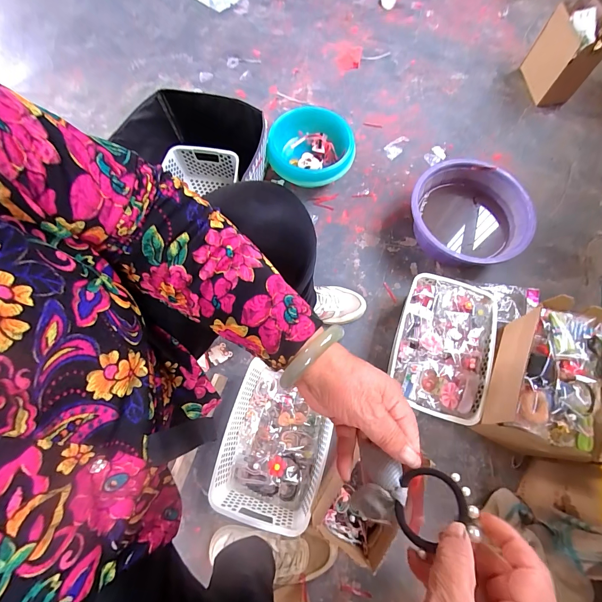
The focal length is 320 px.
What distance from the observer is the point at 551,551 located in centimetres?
55.9

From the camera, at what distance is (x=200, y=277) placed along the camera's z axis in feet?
0.906

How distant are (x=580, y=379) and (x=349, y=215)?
631 mm

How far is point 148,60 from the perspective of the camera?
3.957ft

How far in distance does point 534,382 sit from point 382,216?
0.551m

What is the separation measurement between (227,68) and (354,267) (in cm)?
95.8

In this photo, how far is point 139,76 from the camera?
115.5 centimetres

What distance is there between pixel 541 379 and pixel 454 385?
0.496 ft

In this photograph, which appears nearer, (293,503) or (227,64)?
(293,503)

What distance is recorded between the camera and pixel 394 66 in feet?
3.624

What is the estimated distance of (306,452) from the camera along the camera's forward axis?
67.5 cm

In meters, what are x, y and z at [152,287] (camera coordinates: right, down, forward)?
(-0.137, -0.013, 0.294)

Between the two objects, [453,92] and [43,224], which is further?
[453,92]

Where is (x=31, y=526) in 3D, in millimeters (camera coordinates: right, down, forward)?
(-151, 126, 177)

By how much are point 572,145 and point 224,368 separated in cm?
120.3

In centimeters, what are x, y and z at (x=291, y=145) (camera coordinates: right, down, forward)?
(-2.9, -46.3, 94.6)

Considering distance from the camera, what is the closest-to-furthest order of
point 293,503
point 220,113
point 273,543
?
point 273,543, point 293,503, point 220,113

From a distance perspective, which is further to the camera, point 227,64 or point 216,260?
point 227,64

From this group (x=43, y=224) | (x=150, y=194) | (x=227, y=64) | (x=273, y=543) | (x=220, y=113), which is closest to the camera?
(x=43, y=224)

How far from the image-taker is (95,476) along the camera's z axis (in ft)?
0.712

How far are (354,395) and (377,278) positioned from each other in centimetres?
62.9

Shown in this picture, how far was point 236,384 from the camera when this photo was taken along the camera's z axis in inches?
29.43

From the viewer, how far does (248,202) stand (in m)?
0.339
